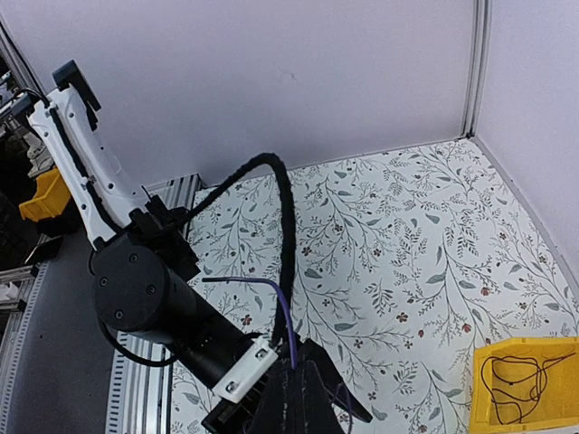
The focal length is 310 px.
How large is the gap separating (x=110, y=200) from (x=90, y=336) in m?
0.437

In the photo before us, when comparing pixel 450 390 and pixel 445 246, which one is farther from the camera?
pixel 445 246

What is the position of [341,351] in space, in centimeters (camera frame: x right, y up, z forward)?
(7.5, -20.2, 42.4)

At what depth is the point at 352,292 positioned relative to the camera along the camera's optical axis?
485 mm

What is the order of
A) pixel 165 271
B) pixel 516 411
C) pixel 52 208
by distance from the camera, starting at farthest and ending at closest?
pixel 52 208 → pixel 516 411 → pixel 165 271

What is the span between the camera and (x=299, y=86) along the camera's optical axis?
627 millimetres

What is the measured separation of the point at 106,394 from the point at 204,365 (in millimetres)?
392

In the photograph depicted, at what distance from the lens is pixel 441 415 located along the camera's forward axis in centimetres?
32.5

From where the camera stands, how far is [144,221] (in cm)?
26.3

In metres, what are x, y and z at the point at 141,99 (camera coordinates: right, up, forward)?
(-0.338, 0.261, 0.610)

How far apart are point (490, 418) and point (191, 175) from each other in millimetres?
820

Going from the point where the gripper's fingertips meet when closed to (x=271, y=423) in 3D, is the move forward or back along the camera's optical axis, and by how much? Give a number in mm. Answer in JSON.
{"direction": "back", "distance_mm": 33}

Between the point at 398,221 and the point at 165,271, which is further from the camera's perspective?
the point at 398,221

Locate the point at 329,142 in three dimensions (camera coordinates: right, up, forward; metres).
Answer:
(0.096, 0.179, 0.742)

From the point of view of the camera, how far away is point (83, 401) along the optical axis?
41.1 cm

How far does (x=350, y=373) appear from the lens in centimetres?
39.7

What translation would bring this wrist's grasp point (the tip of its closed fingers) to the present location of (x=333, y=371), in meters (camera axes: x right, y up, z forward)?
(0.031, -0.068, 0.122)

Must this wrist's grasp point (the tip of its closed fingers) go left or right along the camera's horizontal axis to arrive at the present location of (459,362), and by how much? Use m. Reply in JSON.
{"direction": "right", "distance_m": 0.243}

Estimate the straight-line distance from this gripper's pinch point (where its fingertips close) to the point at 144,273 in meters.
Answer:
0.129

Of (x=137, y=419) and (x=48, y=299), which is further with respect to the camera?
(x=48, y=299)

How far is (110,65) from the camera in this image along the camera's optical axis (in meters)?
0.534

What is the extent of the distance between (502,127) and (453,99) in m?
0.146

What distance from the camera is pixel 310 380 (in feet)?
0.261

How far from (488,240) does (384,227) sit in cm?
20.2

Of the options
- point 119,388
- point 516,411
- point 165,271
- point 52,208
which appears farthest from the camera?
point 52,208

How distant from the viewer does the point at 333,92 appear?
642 millimetres

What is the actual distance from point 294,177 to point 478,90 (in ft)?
1.656
